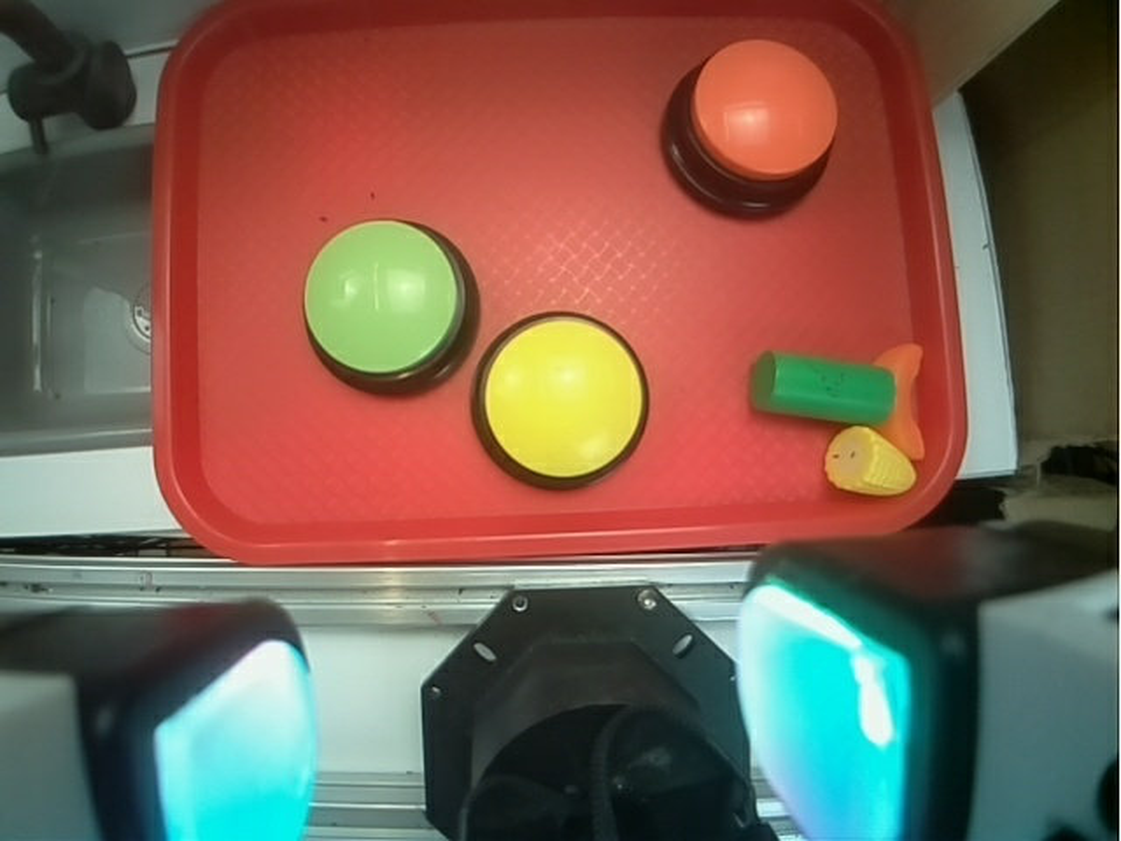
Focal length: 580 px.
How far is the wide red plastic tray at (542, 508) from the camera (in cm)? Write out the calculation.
Real size ≈ 41.0 cm
Opposite edges: (155, 282), (953, 282)
Size in the image = 953 − 155 = 798 px
Depth = focal length × real size ÷ size in the image = 580 × 41.0 ÷ 798 = 29.8 cm
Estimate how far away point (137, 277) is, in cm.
29.5
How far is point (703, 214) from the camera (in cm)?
30.0
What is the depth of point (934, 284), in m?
0.29
